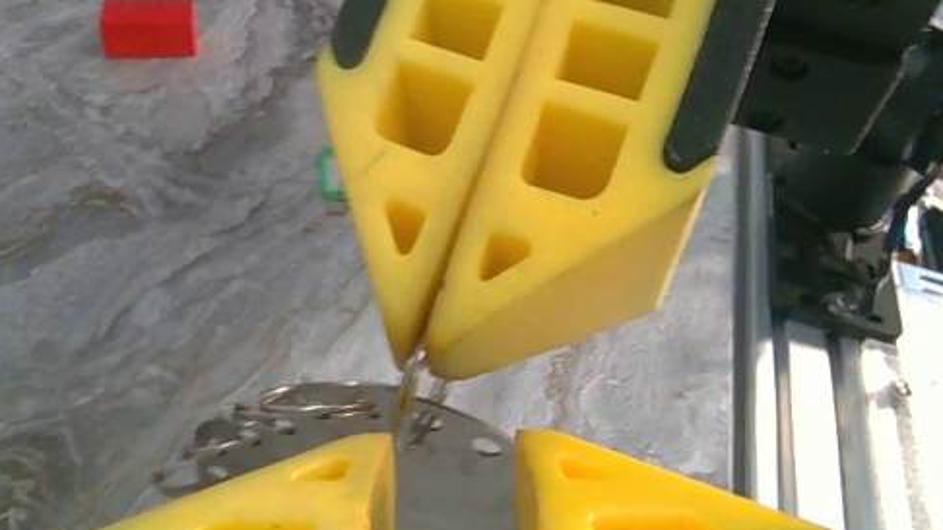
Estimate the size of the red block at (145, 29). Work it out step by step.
Physical size ≈ 6.1 cm
Edge pixels: (99, 30), (194, 28)
Size in pixels = √((194 - 99)² + (30 - 28)²) = 95 px
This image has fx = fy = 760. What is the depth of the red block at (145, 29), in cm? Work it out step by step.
Distance from the camera = focal length × physical size / size in pixels = 760 × 6.1 / 95 = 48.8 cm
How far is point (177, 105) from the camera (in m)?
0.488
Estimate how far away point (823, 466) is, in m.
0.355
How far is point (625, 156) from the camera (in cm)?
8.7
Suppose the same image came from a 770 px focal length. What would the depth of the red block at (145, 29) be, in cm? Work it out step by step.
Distance from the camera = focal length × physical size / size in pixels = 770 × 6.1 / 95 = 49.4 cm
